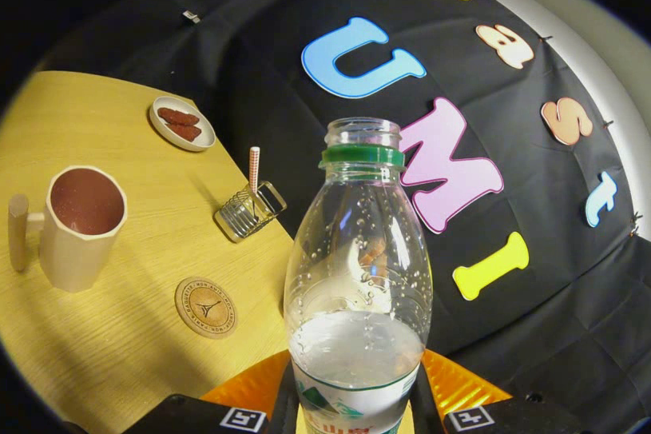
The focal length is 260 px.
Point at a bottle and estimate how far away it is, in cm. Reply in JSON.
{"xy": [358, 287], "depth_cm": 8.7}
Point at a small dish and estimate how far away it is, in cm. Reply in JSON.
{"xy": [181, 123], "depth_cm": 47.2}
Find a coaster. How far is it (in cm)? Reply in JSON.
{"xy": [206, 308], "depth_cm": 27.6}
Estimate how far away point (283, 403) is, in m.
0.08
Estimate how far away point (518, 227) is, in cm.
70.4
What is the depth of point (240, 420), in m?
0.06
